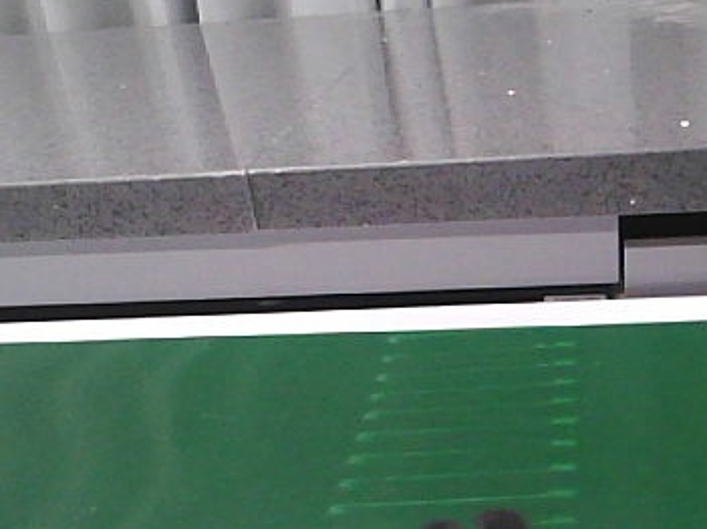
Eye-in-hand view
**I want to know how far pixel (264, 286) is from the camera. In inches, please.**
around 25.9 in

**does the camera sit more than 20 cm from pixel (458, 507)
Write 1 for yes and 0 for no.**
1

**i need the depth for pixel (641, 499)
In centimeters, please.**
around 30.5 cm

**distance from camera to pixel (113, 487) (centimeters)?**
around 35.7 cm

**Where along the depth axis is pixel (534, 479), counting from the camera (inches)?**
around 12.8 in

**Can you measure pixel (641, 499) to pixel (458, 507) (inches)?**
around 2.3 in

